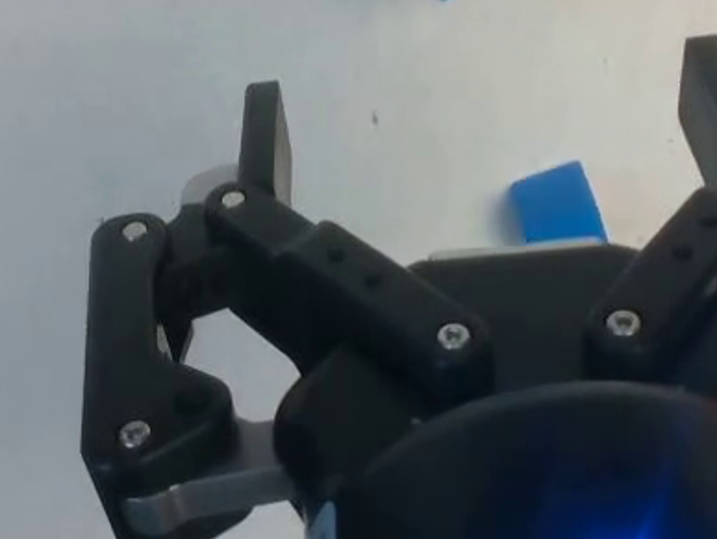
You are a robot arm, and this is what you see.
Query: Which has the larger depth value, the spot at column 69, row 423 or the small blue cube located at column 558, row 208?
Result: spot at column 69, row 423
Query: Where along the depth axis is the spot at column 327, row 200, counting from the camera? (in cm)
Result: 43.7
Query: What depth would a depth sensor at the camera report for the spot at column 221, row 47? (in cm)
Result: 39.6
